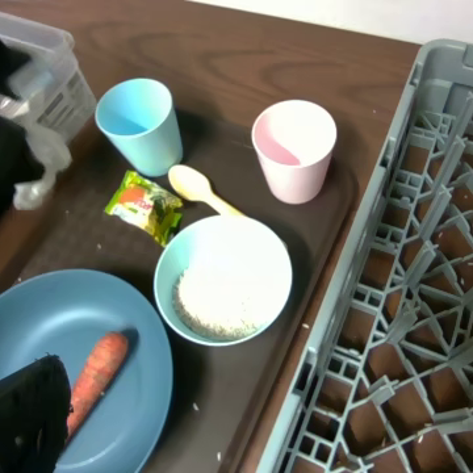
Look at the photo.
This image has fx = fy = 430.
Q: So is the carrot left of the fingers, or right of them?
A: left
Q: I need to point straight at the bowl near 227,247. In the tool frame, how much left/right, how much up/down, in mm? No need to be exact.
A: left 41 / down 110
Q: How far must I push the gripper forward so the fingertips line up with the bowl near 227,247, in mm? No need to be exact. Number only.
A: 295
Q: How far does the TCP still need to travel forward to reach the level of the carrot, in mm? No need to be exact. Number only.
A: 218
